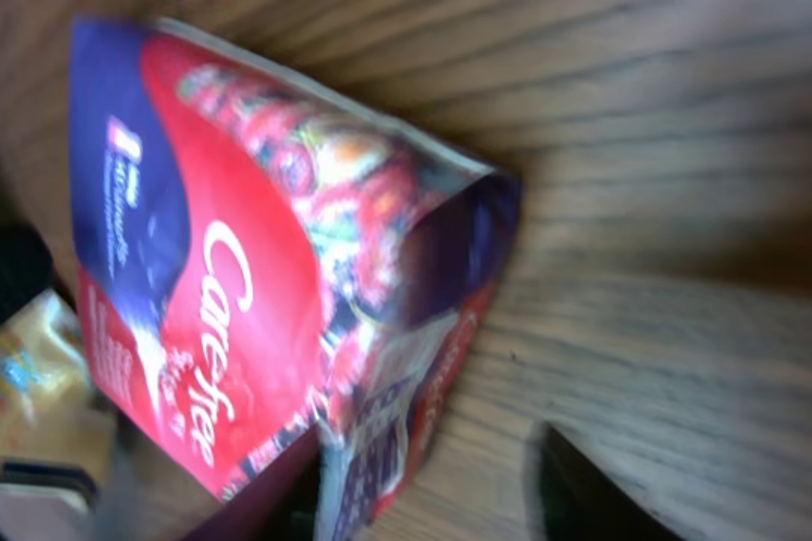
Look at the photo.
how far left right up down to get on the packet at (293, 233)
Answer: Left by 2.6 centimetres, up by 3.8 centimetres
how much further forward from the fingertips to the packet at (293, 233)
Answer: 1.8 centimetres
